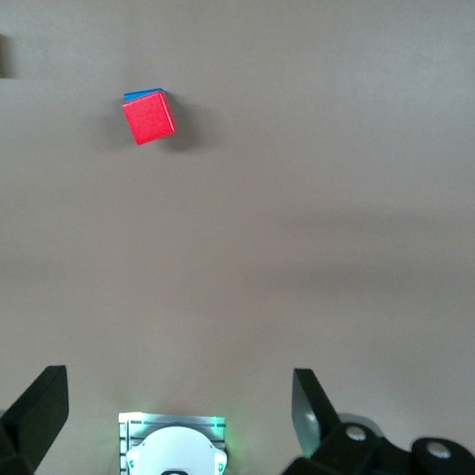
Q1. Point to a red block. If it isn't there, say "can't see it".
A1. (149, 117)

Q2. What two moves in the plane at right angles to the fingers would put the TCP in line with the blue block located at (145, 93) in metres? If it isn't there, say "can't see it".
A2. left by 0.065 m, up by 0.204 m

